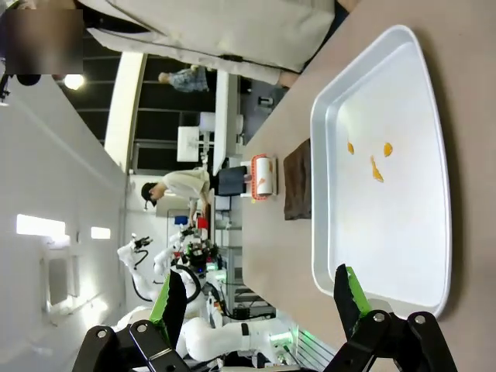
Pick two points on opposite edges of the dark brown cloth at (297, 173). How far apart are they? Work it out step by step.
Actual size ≈ 16.3 cm
Edge pixels: (297, 148), (298, 219)
Size in the image = √((298 − 297)² + (219 − 148)²) = 71 px
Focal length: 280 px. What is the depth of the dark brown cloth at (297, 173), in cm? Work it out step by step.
Distance = focal length × actual size ÷ size in the image = 280 × 16.3 ÷ 71 = 64.3 cm
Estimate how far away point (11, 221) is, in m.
1.716
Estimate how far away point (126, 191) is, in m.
5.501
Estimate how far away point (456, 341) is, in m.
0.202
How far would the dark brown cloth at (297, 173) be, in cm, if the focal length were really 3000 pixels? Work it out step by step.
Distance = focal length × actual size ÷ size in the image = 3000 × 16.3 ÷ 71 = 688.7 cm
